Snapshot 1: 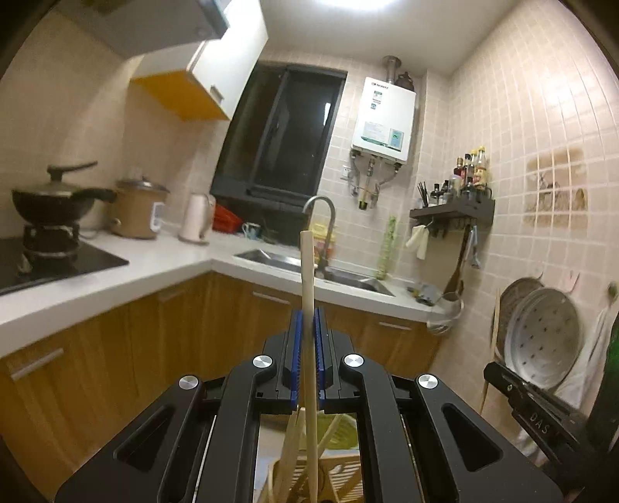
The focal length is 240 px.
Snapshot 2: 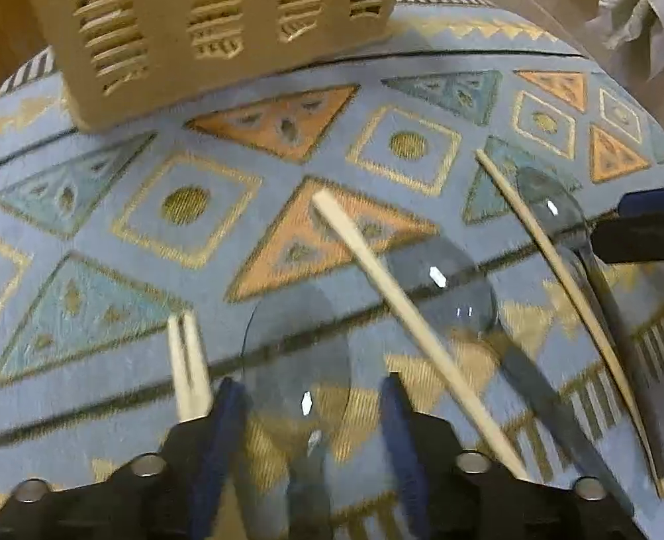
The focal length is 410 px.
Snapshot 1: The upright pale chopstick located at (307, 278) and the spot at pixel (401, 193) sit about 144.2 centimeters from each other.
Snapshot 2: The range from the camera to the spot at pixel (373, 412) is 13.1 centimeters.
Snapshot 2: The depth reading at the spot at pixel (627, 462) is 13.3 centimeters.
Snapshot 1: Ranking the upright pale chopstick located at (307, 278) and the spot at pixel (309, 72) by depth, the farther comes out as the spot at pixel (309, 72).
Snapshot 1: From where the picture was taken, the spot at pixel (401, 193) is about 138.3 centimeters away.
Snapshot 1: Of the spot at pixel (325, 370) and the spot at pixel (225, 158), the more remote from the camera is the spot at pixel (225, 158).
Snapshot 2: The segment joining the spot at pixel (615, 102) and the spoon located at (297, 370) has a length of 31.2 centimeters.
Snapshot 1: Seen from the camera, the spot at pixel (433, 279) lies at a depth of 111.0 centimeters.
